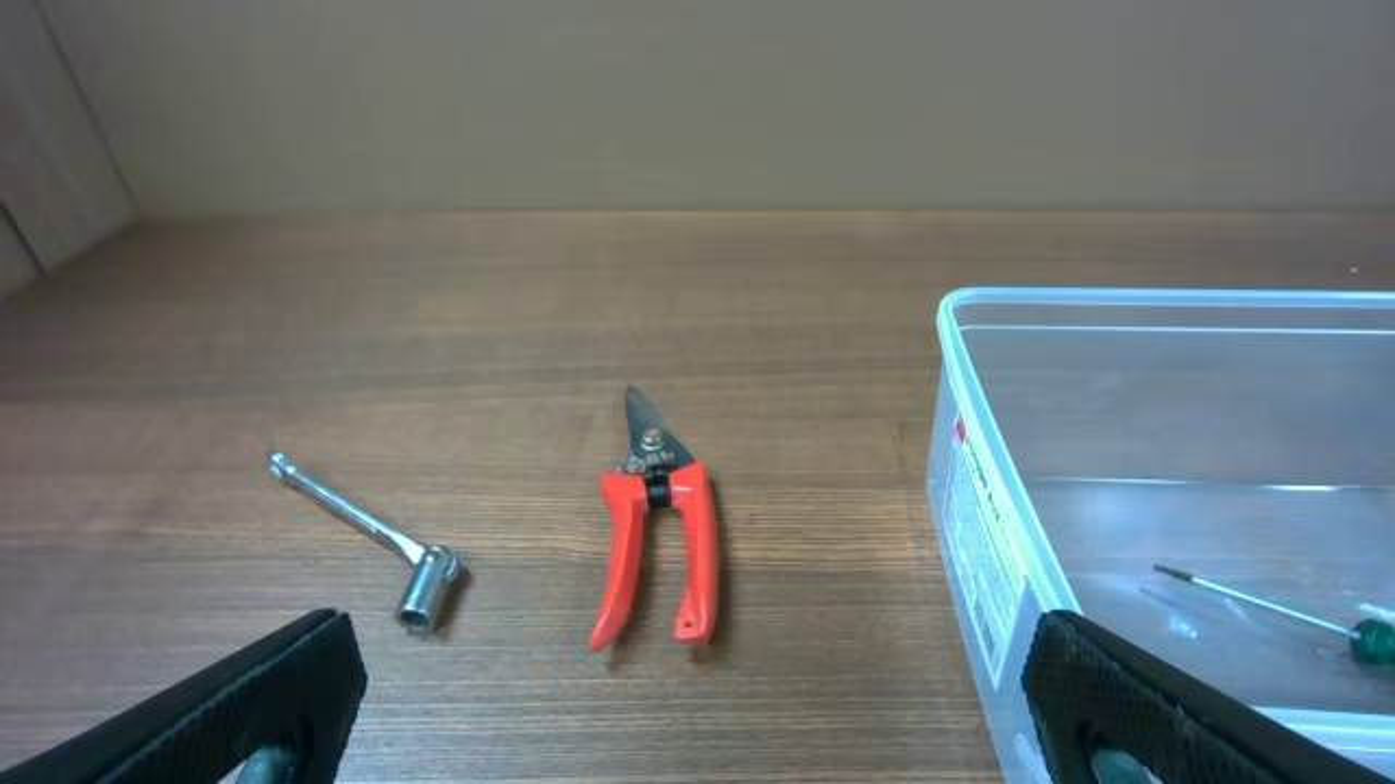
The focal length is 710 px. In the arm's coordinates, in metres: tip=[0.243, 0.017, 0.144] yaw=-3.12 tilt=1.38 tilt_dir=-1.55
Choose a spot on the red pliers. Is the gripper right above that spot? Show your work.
Red pliers: pixel (661, 478)
Where the gripper would land: below the image
Offset right in the image ≈ -0.020 m
Offset up in the image ≈ 0.191 m
Image right, in the arm's axes = (cos(yaw), sin(yaw)) = (cos(-3.12), sin(-3.12)) = (-1.000, -0.022)
Image up, in the arm's axes = (-sin(yaw), cos(yaw)) = (0.022, -1.000)
Move = offset right × image right + offset up × image up = -0.020 × (-1.000, -0.022) + 0.191 × (0.022, -1.000) = (0.024, -0.191) m
New position = tip + move = (0.243, 0.017) + (0.024, -0.191) = (0.267, -0.174) m
Length of the move = √(0.024² + (-0.191)²) = 0.193 m
Lined up (within 0.02 m)? 0.193 ≥ 0.02, so no
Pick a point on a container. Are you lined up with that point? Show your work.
Container: pixel (1165, 421)
Where the gripper would land: below the image
Offset right in the image ≈ 0.205 m
Offset up in the image ≈ 0.186 m
Image right, in the arm's axes = (cos(yaw), sin(yaw)) = (cos(-3.12), sin(-3.12)) = (-1.000, -0.022)
Image up, in the arm's axes = (-sin(yaw), cos(yaw)) = (0.022, -1.000)
Move = offset right × image right + offset up × image up = 0.205 × (-1.000, -0.022) + 0.186 × (0.022, -1.000) = (-0.201, -0.191) m
New position = tip + move = (0.243, 0.017) + (-0.201, -0.191) = (0.042, -0.174) m
Length of the move = √((-0.201)² + (-0.191)²) = 0.277 m
Lined up (within 0.02 m)? 0.277 ≥ 0.02, so no
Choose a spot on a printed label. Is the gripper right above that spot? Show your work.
Printed label: pixel (981, 515)
Where the gripper would land: below the image
Offset right in the image ≈ 0.088 m
Offset up in the image ≈ 0.097 m
Image right, in the arm's axes = (cos(yaw), sin(yaw)) = (cos(-3.12), sin(-3.12)) = (-1.000, -0.022)
Image up, in the arm's axes = (-sin(yaw), cos(yaw)) = (0.022, -1.000)
Move = offset right × image right + offset up × image up = 0.088 × (-1.000, -0.022) + 0.097 × (0.022, -1.000) = (-0.086, -0.099) m
New position = tip + move = (0.243, 0.017) + (-0.086, -0.099) = (0.157, -0.082) m
Length of the move = √((-0.086)² + (-0.099)²) = 0.131 m
Lined up (within 0.02 m)? 0.131 ≥ 0.02, so no
